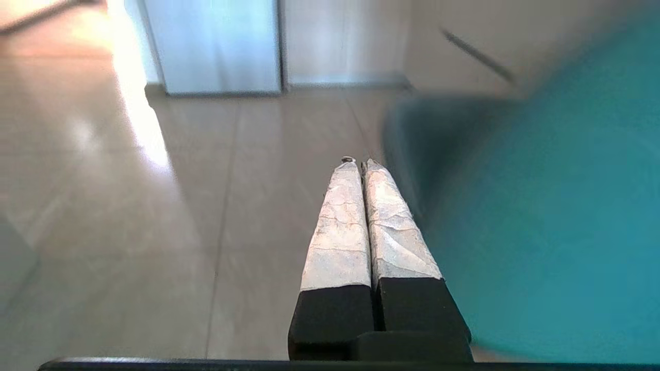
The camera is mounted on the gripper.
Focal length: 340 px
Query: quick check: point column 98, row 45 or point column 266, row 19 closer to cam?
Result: point column 266, row 19
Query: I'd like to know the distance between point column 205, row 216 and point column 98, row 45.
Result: 1.95 meters
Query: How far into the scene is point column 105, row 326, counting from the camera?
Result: 0.82 meters
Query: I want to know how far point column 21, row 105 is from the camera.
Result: 1.60 meters
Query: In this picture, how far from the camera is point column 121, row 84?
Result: 1.85 meters
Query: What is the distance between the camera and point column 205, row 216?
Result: 1.13 meters
